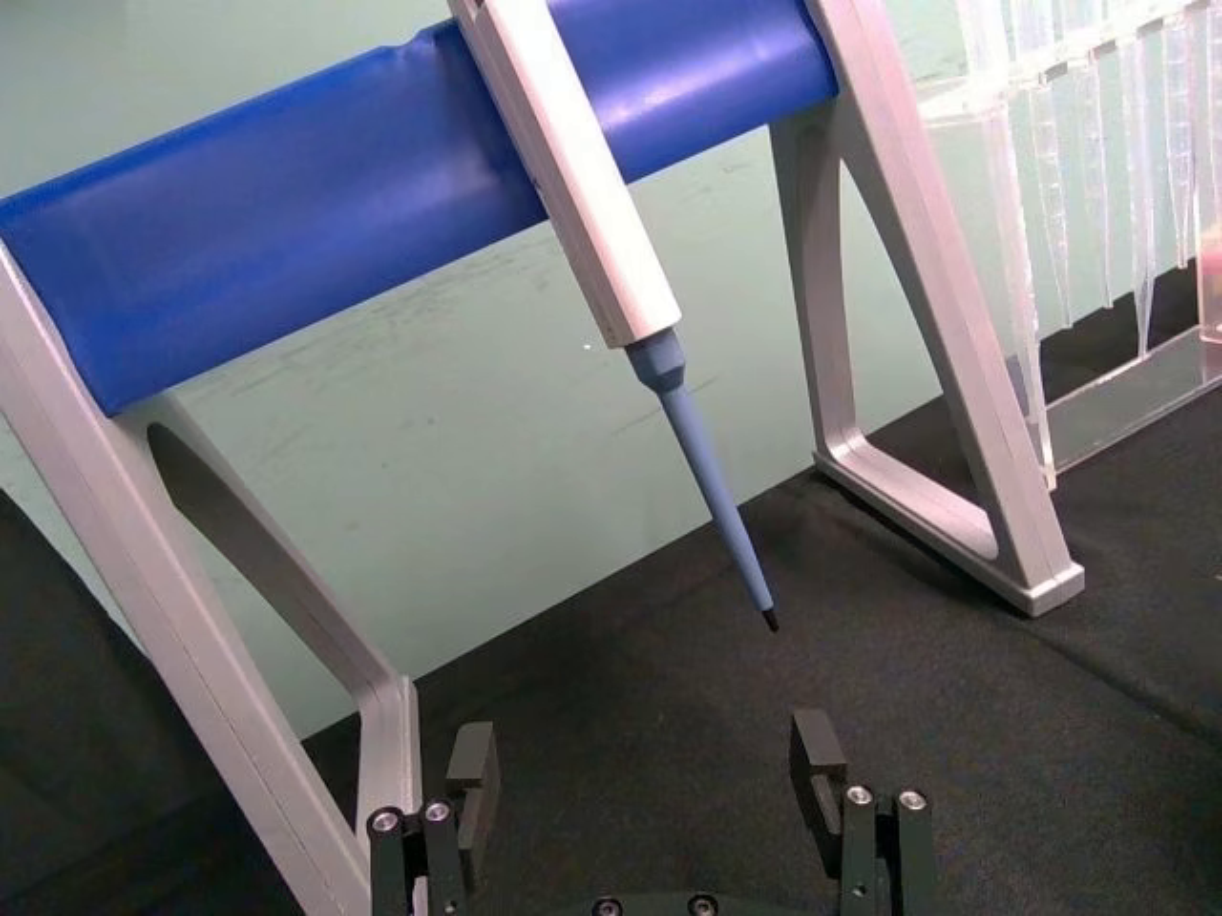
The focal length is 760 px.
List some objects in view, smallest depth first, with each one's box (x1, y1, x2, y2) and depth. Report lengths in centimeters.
- white and blue pipette: [451, 0, 777, 632]; 20.8 cm
- clear plastic serological pipette: [957, 0, 1056, 489]; 30.6 cm
- clear plastic serological pipette: [1163, 8, 1195, 267]; 34.8 cm
- clear plastic serological pipette: [1113, 0, 1157, 357]; 39.0 cm

